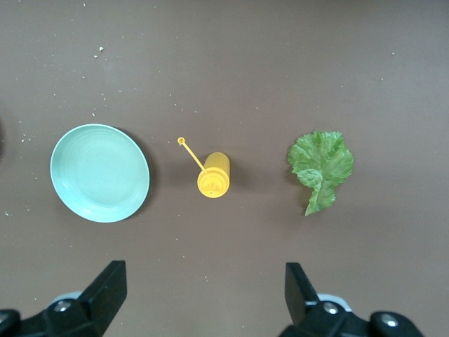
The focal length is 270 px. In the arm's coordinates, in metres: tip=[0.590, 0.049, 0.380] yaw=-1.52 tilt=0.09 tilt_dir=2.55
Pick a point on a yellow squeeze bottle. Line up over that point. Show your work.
Yellow squeeze bottle: pixel (212, 176)
Going straight down, the gripper lands at: (225, 180)
Gap right in the image ≈ -0.019 m
Gap up in the image ≈ 0.006 m
Image right, in the arm's axes = (cos(yaw), sin(yaw)) = (cos(-1.52), sin(-1.52)) = (0.051, -0.999)
Image up, in the arm's axes = (-sin(yaw), cos(yaw)) = (0.999, 0.051)
Move = gap right × image right + gap up × image up = -0.019 × (0.051, -0.999) + 0.006 × (0.999, 0.051) = (0.005, 0.019) m
New position = tip + move = (0.590, 0.049) + (0.005, 0.019) = (0.595, 0.068) m
Distance to move = √(0.005² + 0.019²) = 0.01965 m
Already lined up (within 0.02 m)? 0.01965 < 0.02, so yes
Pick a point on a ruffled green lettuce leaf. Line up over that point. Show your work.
Ruffled green lettuce leaf: pixel (320, 168)
Going straight down, the gripper lands at: (225, 180)
Gap right in the image ≈ 0.179 m
Gap up in the image ≈ -0.009 m (as if seen from straight overhead; perspective puts the point's pixel above the landing spot)
Image right, in the arm's axes = (cos(yaw), sin(yaw)) = (cos(-1.52), sin(-1.52)) = (0.051, -0.999)
Image up, in the arm's axes = (-sin(yaw), cos(yaw)) = (0.999, 0.051)
Move = gap right × image right + gap up × image up = 0.179 × (0.051, -0.999) + (-0.009) × (0.999, 0.051) = (0.000, -0.179) m
New position = tip + move = (0.590, 0.049) + (0.000, -0.179) = (0.590, -0.130) m
Distance to move = √(0.000² + (-0.179)²) = 0.179 m
Already lined up (within 0.02 m)? 0.179 ≥ 0.02, so no
